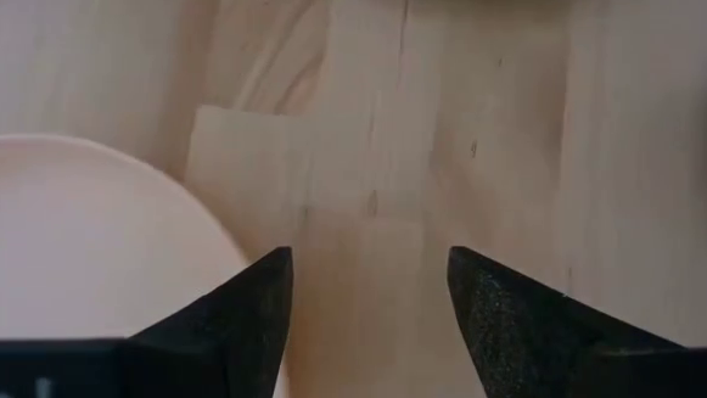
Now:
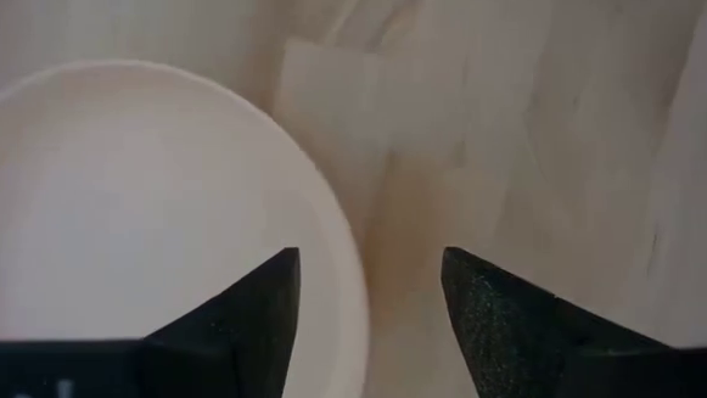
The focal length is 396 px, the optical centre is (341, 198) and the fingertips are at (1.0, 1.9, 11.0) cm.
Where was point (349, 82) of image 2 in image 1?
[260, 143]
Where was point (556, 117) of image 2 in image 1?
[459, 164]
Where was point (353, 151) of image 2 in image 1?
[268, 212]
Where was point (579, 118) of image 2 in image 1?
[480, 164]
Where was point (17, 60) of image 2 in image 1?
out of view
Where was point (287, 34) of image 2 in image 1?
[197, 102]
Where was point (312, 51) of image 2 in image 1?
[221, 116]
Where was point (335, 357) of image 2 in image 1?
out of view
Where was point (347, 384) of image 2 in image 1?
out of view
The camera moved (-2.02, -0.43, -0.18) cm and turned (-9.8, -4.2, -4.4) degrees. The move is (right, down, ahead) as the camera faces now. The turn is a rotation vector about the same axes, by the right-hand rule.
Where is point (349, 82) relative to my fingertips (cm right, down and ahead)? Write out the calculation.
In image 1: (260, 143)
Lens distortion: small
Without the rotation = (260, 143) rotated by (9.8, 4.2, 4.4) degrees = (294, 68)
Parallax in x = 294 − 349 = -55 px
Pixels from centre = 294 − 341 = -47 px
Depth = (focal length × move right − pixels from centre × move ahead) ÷ parallax = (396 × (-2.02) − (-47) × (-0.18)) ÷ (-55) = (-799.92 − 8.46) ÷ (-55) = -808.38 ÷ (-55) = 14.7 cm
Right of the camera = (x − centre x) × depth ÷ focal length = (349 − 341) × 14.7 ÷ 396 = 0.3 cm
Down from the camera = (y − centre y) × depth ÷ focal length = (82 − 198) × 14.7 ÷ 396 = -4.3 cm
Offset = (right, down, depth) − fingertips = (0.3, -4.3, 14.7) − (1.0, 1.9, 11.0) = (-0.7, -6.2, 3.7) cm
Is that point where the fingertips would close? no
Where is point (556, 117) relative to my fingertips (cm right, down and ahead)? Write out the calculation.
In image 1: (459, 164)
Lens distortion: small
Without the rotation = (459, 164) rotated by (9.8, 4.2, 4.4) degrees = (500, 103)
Parallax in x = 500 − 556 = -56 px
Pixels from centre = 500 − 341 = 159 px
Depth = (focal length × move right − pixels from centre × move ahead) ÷ parallax = (396 × (-2.02) − 159 × (-0.18)) ÷ (-56) = (-799.92 − (-28.62)) ÷ (-56) = -771.3 ÷ (-56) = 13.8 cm
Right of the camera = (x − centre x) × depth ÷ focal length = (556 − 341) × 13.8 ÷ 396 = 7.5 cm
Down from the camera = (y − centre y) × depth ÷ focal length = (117 − 198) × 13.8 ÷ 396 = -2.8 cm
Offset = (right, down, depth) − fingertips = (7.5, -2.8, 13.8) − (1.0, 1.9, 11.0) = (6.5, -4.7, 2.8) cm
Is that point where the fingertips would close? no
